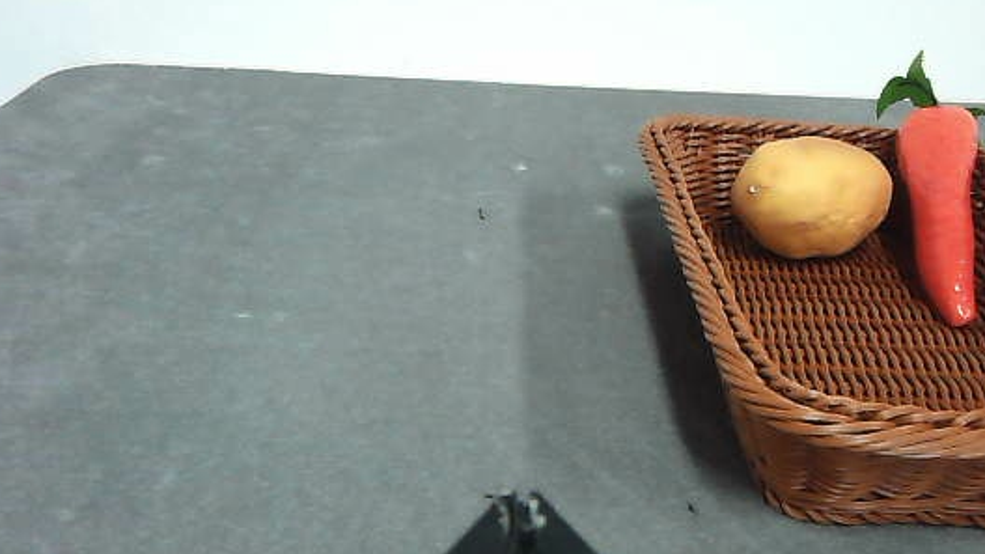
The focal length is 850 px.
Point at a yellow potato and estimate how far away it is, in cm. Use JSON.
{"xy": [808, 194], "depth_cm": 41.2}
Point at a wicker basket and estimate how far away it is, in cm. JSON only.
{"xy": [877, 413], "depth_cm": 24.8}
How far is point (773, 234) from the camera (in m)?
0.426
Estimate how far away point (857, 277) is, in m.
0.437
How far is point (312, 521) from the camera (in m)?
0.285
